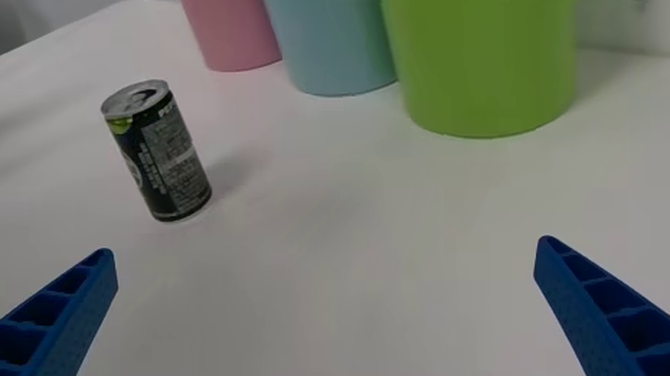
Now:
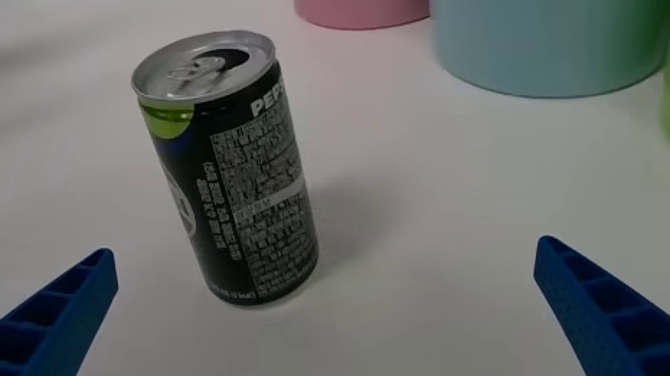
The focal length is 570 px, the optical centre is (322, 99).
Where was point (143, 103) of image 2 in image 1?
[107, 118]
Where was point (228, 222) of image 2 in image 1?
[156, 173]
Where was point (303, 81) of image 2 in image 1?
[207, 108]
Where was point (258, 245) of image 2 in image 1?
[174, 185]
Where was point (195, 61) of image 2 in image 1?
[131, 97]
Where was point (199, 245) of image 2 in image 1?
[144, 192]
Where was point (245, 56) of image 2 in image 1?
[154, 91]
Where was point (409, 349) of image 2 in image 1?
[253, 222]
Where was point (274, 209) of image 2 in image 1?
[179, 165]
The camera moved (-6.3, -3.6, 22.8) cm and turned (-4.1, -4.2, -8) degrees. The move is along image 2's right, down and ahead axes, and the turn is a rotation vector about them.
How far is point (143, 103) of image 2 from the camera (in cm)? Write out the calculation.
Same point in image 1: (107, 118)
Lens distortion: small
Without the rotation = (107, 118) rotated by (4.1, 4.2, 8) degrees = (155, 51)
Disparity in y = 51 − 103 = -52 px
Pixels from centre = 51 − 99 = -48 px
Depth = (focal length × move down − pixels from centre × move ahead) ÷ disparity = (570 × (-3.6) − (-48) × 22.8) ÷ (-52) = (-2052 − (-1094.4)) ÷ (-52) = -957.6 ÷ (-52) = 18.4 cm
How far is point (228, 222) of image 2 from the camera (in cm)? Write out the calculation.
Same point in image 1: (156, 173)
Lens distortion: small
Without the rotation = (156, 173) rotated by (4.1, 4.2, 8) degrees = (195, 111)
Disparity in y = 111 − 222 = -111 px
Pixels from centre = 111 − 99 = 12 px
Depth = (focal length × move down − pixels from centre × move ahead) ÷ disparity = (570 × (-3.6) − 12 × 22.8) ÷ (-111) = (-2052 − 273.6) ÷ (-111) = -2325.6 ÷ (-111) = 21.0 cm
